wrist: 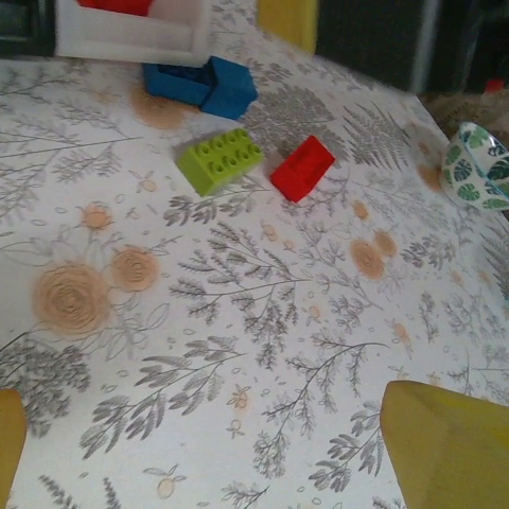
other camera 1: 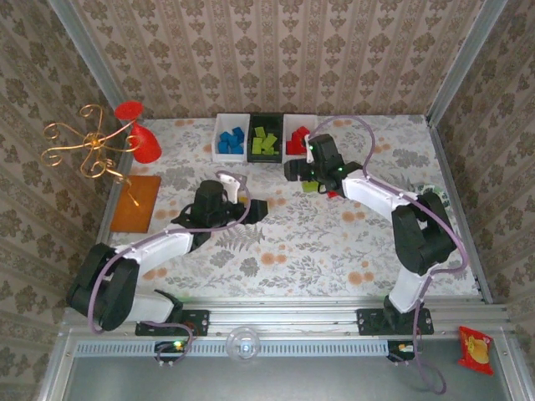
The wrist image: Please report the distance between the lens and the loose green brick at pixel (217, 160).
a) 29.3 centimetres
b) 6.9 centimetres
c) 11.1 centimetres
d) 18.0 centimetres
a)
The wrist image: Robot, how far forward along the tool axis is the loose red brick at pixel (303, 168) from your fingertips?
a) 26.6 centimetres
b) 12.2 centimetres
a)
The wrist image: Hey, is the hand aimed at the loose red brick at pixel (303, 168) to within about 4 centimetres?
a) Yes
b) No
b)
